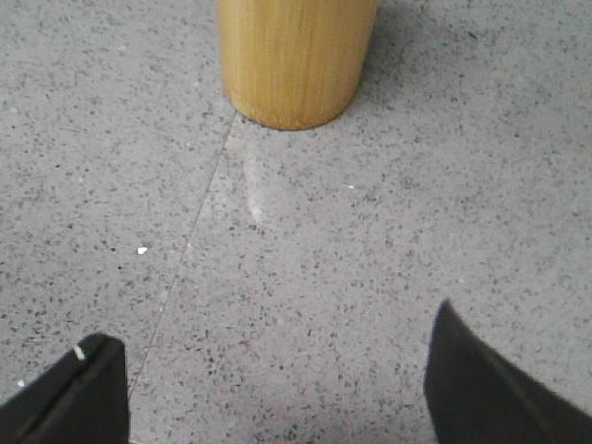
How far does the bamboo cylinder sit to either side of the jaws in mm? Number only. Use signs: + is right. 10
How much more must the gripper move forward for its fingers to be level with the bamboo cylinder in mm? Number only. 160
